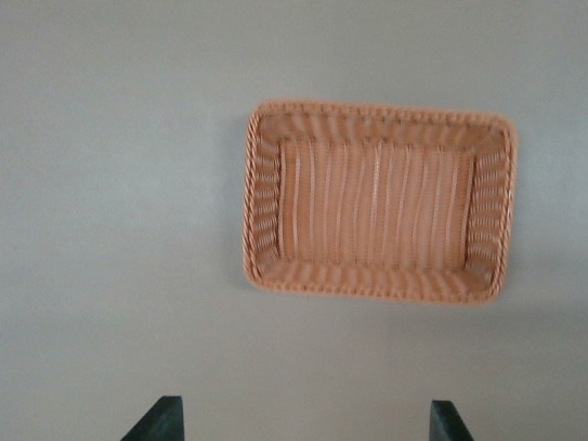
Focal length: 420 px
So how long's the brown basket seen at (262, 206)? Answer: 13.5in
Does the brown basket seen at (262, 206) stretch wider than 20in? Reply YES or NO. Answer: NO
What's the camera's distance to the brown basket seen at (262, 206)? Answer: 22.3in
